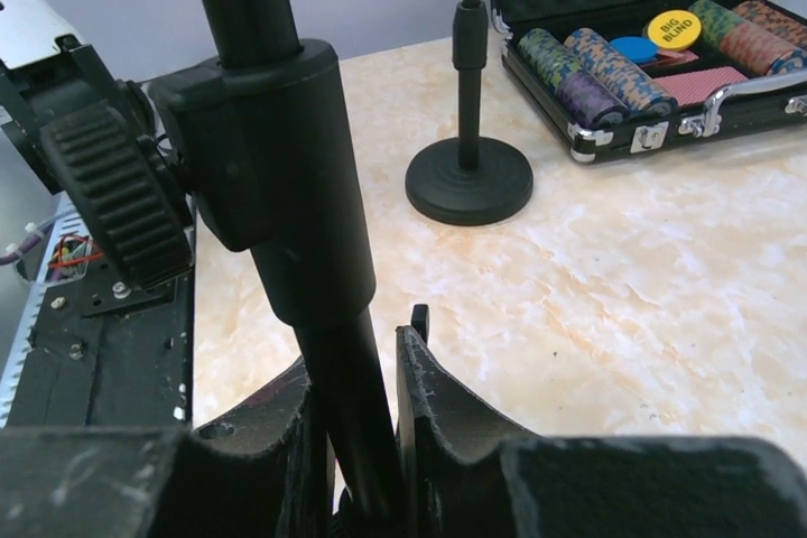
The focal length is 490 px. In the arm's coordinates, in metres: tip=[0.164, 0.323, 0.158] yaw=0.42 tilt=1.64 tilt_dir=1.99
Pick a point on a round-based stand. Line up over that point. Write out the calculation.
Round-based stand: at (464, 196)
Going straight down, the gripper lands at: (399, 506)
Offset right in the image ≈ 0.060 m
Offset up in the image ≈ 0.230 m
Image right, in the arm's axes = (cos(yaw), sin(yaw)) = (cos(0.42), sin(0.42)) = (0.913, 0.408)
Image up, in the arm's axes = (-sin(yaw), cos(yaw)) = (-0.408, 0.913)
Move = offset right × image right + offset up × image up = 0.060 × (0.913, 0.408) + 0.230 × (-0.408, 0.913) = (-0.039, 0.234) m
Target = tip + move = (0.164, 0.323) + (-0.039, 0.234) = (0.125, 0.557) m
Length of the move = √((-0.039)² + 0.234²) = 0.237 m
Lined up to begin with (within 0.02 m)? 0.237 ≥ 0.02, so no
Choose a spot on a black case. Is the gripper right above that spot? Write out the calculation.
Black case: at (764, 103)
Going straight down, the gripper lands at: (399, 506)
Offset right in the image ≈ 0.317 m
Offset up in the image ≈ 0.291 m
Image right, in the arm's axes = (cos(yaw), sin(yaw)) = (cos(0.42), sin(0.42)) = (0.913, 0.408)
Image up, in the arm's axes = (-sin(yaw), cos(yaw)) = (-0.408, 0.913)
Move = offset right × image right + offset up × image up = 0.317 × (0.913, 0.408) + 0.291 × (-0.408, 0.913) = (0.171, 0.395) m
Target = tip + move = (0.164, 0.323) + (0.171, 0.395) = (0.335, 0.718) m
Length of the move = √(0.171² + 0.395²) = 0.430 m
Lined up (within 0.02 m)? 0.430 ≥ 0.02, so no
